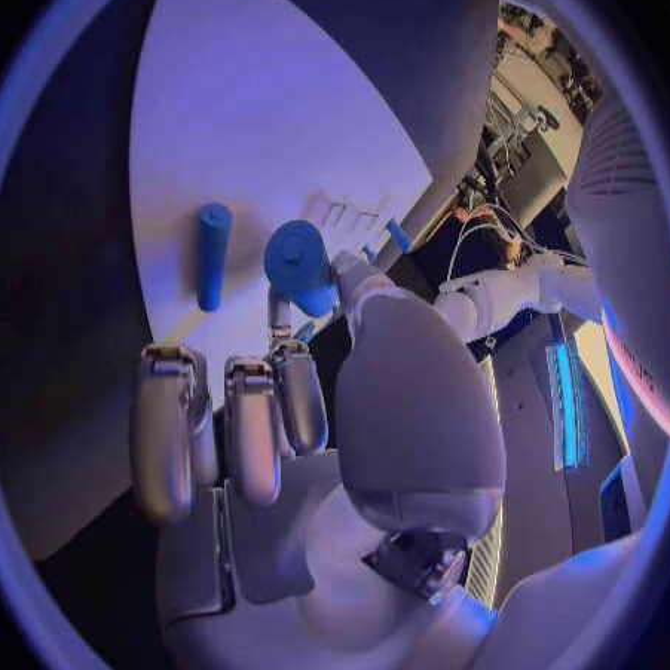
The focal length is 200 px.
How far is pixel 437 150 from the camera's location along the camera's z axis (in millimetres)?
214

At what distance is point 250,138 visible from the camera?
2.54 inches

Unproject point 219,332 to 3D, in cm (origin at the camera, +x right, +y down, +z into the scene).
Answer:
(-9.7, -0.2, 15.0)

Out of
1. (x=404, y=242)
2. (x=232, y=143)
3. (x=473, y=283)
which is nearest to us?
(x=232, y=143)

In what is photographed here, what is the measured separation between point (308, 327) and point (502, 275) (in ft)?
1.442

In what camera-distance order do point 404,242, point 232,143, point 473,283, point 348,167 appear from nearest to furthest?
point 232,143 → point 348,167 → point 404,242 → point 473,283

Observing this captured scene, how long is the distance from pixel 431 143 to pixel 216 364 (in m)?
0.322

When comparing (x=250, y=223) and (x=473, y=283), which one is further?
(x=473, y=283)

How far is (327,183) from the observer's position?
125 mm

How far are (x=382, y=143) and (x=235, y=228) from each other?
0.126m

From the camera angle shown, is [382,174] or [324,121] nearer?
[324,121]

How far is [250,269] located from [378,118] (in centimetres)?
12.5

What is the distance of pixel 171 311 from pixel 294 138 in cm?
10.3

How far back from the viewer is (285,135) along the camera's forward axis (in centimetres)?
7.6

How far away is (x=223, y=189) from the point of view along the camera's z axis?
2.86 inches

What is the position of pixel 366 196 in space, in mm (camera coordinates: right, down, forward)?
(31, -109, 178)

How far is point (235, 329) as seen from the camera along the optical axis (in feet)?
0.554

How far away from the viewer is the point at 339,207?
132mm

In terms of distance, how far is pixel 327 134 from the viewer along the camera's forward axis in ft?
0.301

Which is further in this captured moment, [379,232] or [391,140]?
[379,232]

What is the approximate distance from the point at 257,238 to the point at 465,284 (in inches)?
16.15

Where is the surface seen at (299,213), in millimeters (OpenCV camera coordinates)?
(-24, -68, 127)

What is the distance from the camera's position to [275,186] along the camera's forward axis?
95 millimetres
